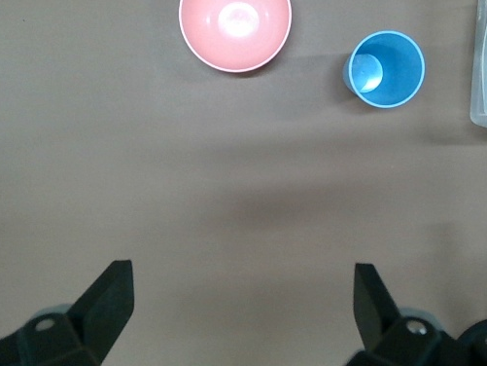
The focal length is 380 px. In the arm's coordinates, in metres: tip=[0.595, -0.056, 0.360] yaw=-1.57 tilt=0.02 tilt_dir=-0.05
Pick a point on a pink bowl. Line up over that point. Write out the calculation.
Pink bowl: pixel (235, 5)
Spot straight below the gripper: (261, 153)
Gap right in the picture ≈ -0.029 m
Gap up in the picture ≈ 0.196 m
Picture right, in the arm's axes = (cos(yaw), sin(yaw)) = (cos(-1.57), sin(-1.57)) = (0.001, -1.000)
Picture up, in the arm's axes = (-sin(yaw), cos(yaw)) = (1.000, 0.001)
Move = gap right · picture right + gap up · picture up = -0.029 · (0.001, -1.000) + 0.196 · (1.000, 0.001) = (0.196, 0.029) m
Target = tip + move = (0.595, -0.056) + (0.196, 0.029) = (0.791, -0.027) m
Length of the move = √(0.196² + 0.029²) = 0.198 m
Already lined up (within 0.02 m)? 0.198 ≥ 0.02, so no
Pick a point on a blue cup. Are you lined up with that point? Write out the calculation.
Blue cup: pixel (384, 68)
Spot straight below the gripper: (261, 153)
Gap right in the picture ≈ 0.167 m
Gap up in the picture ≈ 0.113 m
Picture right, in the arm's axes = (cos(yaw), sin(yaw)) = (cos(-1.57), sin(-1.57)) = (0.001, -1.000)
Picture up, in the arm's axes = (-sin(yaw), cos(yaw)) = (1.000, 0.001)
Move = gap right · picture right + gap up · picture up = 0.167 · (0.001, -1.000) + 0.113 · (1.000, 0.001) = (0.113, -0.167) m
Target = tip + move = (0.595, -0.056) + (0.113, -0.167) = (0.708, -0.223) m
Length of the move = √(0.113² + (-0.167)²) = 0.202 m
Lined up (within 0.02 m)? 0.202 ≥ 0.02, so no
